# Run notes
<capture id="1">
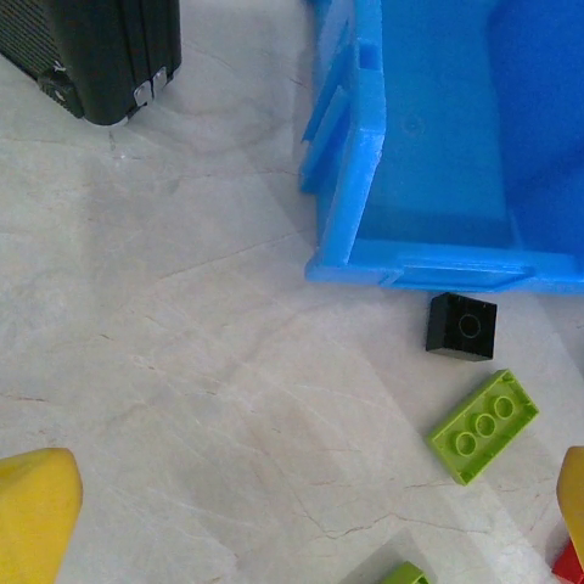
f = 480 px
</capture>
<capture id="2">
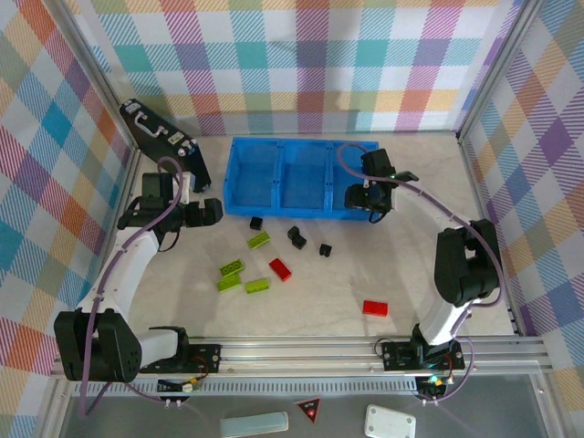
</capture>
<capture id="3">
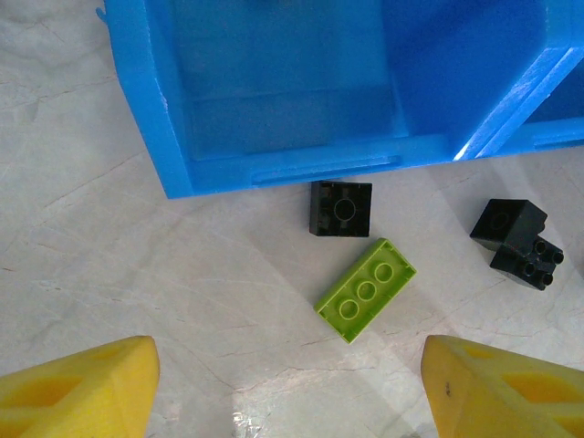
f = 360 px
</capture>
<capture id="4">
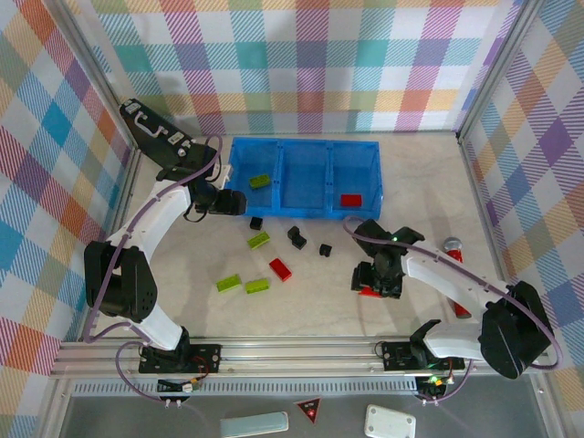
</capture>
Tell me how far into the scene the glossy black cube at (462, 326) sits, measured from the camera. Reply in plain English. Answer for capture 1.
Close to 10.4 inches.
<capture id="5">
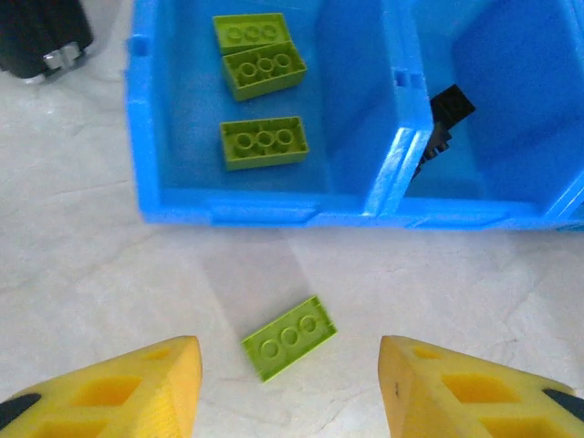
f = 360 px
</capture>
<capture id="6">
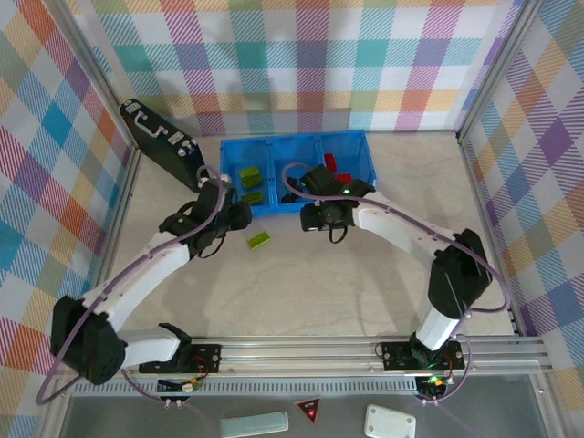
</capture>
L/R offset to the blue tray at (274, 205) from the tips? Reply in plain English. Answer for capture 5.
0.3 inches to the left to line up with the blue tray at (274, 205).
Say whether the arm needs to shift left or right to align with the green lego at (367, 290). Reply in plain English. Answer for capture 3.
Right!
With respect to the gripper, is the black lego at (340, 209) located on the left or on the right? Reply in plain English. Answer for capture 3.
Right, that's it.
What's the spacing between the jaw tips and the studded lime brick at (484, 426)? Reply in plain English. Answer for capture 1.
That's about 8.1 inches.
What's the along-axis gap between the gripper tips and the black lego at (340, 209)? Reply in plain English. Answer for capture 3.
Something like 4.8 inches.
